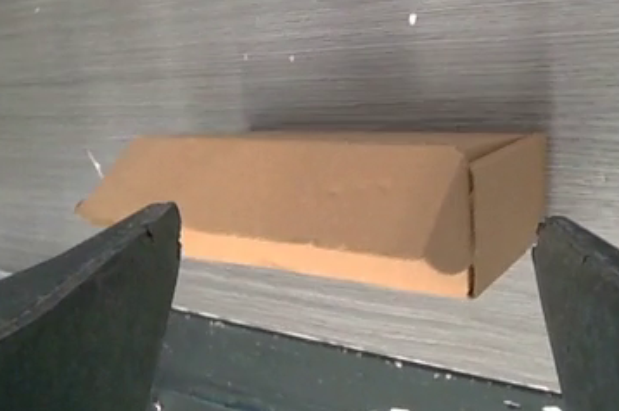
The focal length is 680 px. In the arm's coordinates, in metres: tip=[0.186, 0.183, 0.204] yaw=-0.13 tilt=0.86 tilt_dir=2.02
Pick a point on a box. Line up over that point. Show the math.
Box: at (421, 213)
Going straight down, the gripper lands at: (588, 121)
Error right in the image ~ -0.027 m
Error up in the image ~ -0.021 m
Image right, in the arm's axes = (cos(yaw), sin(yaw)) = (cos(-0.13), sin(-0.13)) = (0.992, -0.130)
Image up, in the arm's axes = (-sin(yaw), cos(yaw)) = (0.130, 0.992)
Move = error right * image right + error up * image up = -0.027 * (0.992, -0.130) + (-0.021) * (0.130, 0.992) = (-0.030, -0.017) m
New position = tip + move = (0.186, 0.183) + (-0.030, -0.017) = (0.156, 0.166) m
Distance to move = sqrt((-0.030)**2 + (-0.017)**2) = 0.034 m
Lined up before the move (within 0.02 m)? 0.034 >= 0.02, so no
